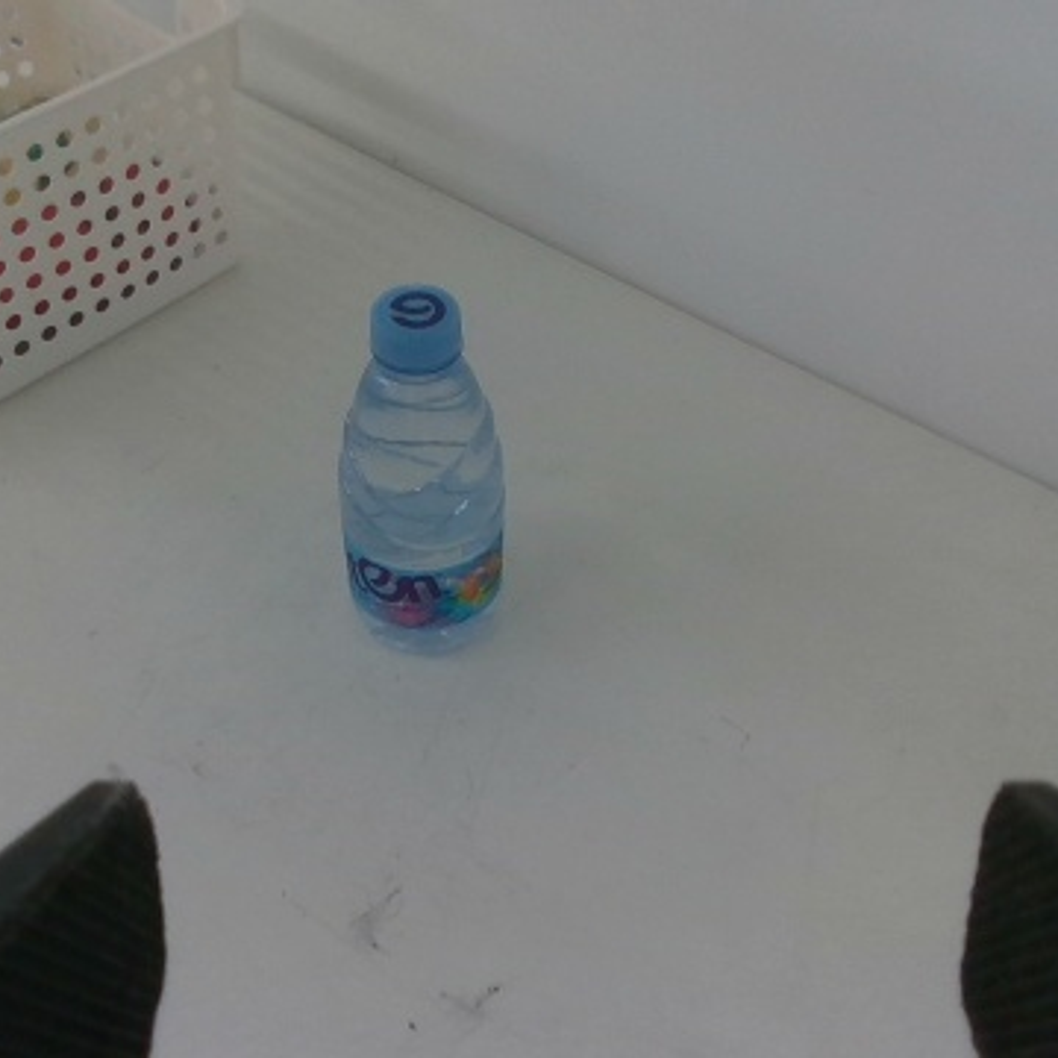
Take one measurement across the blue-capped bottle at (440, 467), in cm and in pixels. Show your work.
Physical size ≈ 6.1 cm
Endpoints: (338, 475), (499, 463)
Size in pixels = √((499 − 338)² + (475 − 463)²) = 161 px
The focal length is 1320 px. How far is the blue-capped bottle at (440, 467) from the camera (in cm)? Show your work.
Distance from the camera = focal length × physical size ÷ size in pixels = 1320 × 6.1 ÷ 161 = 50.0 cm
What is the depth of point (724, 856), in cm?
50.2
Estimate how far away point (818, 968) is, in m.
0.473
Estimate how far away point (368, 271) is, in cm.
73.6
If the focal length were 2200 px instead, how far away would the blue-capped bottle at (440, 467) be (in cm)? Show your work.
Distance from the camera = focal length × physical size ÷ size in pixels = 2200 × 6.1 ÷ 161 = 83.4 cm
